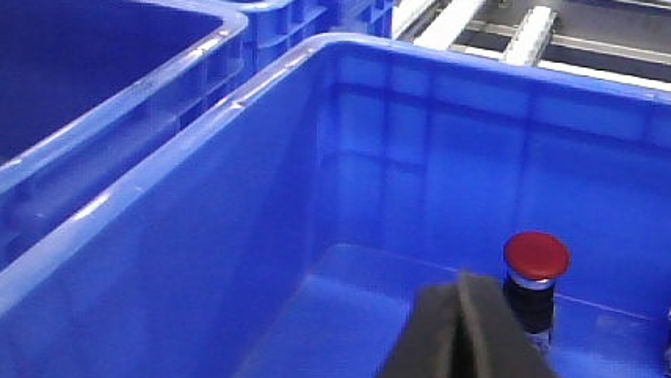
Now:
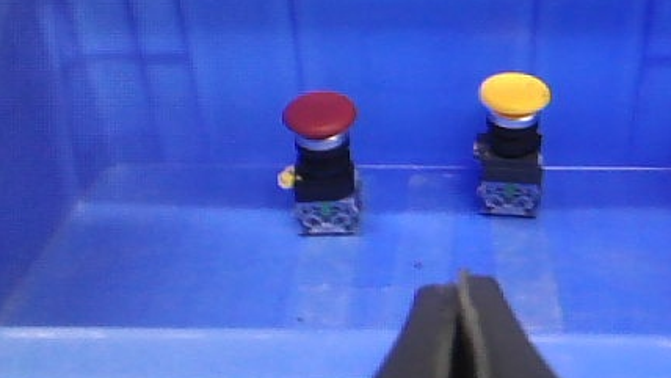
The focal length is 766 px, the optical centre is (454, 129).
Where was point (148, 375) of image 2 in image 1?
out of view
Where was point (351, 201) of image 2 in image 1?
[545, 336]
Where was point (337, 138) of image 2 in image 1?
[547, 281]
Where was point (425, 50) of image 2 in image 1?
[639, 209]
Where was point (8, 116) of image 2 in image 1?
[281, 204]
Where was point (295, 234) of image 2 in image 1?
hidden
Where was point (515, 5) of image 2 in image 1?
out of view
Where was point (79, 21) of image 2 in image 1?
[343, 123]
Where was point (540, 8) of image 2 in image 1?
out of view
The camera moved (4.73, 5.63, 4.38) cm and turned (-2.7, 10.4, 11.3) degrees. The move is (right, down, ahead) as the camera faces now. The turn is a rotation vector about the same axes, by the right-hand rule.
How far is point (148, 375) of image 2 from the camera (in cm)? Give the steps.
In image 1: out of view, so can't triangulate
Depth by eye ≈ 14.3 cm
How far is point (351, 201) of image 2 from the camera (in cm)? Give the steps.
In image 1: (545, 336)
Lens distortion: small
With the camera's turn undone = (545, 336) rotated by (2.7, -10.4, -11.3) degrees = (441, 288)
Parallax in x = 441 - 351 = 90 px
Pixels from centre = 441 - 454 = -13 px
Depth = (focal length × move right - pixels from centre × move ahead) / parallax = (766 × 4.73 - (-13) × 4.38) / 90 = (3623.18 - (-56.94)) / 90 = 3680.12 / 90 = 40.9 cm
